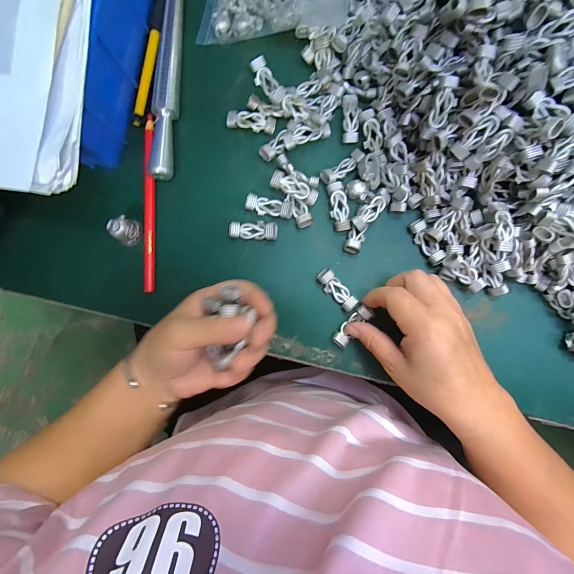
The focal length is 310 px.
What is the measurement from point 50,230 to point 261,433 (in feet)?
0.89

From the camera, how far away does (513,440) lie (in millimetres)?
231

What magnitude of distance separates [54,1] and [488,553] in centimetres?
42.4

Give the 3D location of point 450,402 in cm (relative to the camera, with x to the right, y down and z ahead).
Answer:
(11.9, 8.4, 22.7)

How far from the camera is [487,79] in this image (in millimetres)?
243

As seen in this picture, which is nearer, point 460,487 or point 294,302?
point 460,487

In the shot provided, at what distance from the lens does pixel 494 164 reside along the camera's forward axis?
26.4cm

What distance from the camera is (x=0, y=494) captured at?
0.681ft

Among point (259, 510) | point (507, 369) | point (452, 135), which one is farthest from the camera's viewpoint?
point (507, 369)

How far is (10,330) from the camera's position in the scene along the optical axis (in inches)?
42.26

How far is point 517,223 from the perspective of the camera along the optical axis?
28.8 cm

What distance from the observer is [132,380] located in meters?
0.24

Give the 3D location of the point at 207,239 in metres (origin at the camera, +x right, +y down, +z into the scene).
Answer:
(-0.077, -0.046, 0.300)

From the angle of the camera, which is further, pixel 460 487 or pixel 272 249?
pixel 272 249

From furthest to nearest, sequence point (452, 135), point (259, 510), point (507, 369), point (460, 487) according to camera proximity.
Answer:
1. point (507, 369)
2. point (452, 135)
3. point (460, 487)
4. point (259, 510)

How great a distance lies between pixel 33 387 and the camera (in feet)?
3.58

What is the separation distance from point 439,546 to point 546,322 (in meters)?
0.23

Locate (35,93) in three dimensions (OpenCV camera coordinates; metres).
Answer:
(-0.164, -0.127, 0.203)

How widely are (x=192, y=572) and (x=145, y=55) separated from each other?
392 millimetres

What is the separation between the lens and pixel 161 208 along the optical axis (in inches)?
11.89

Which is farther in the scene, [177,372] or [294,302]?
[294,302]

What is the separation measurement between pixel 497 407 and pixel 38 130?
0.38m

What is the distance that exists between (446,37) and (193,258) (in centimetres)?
28.8
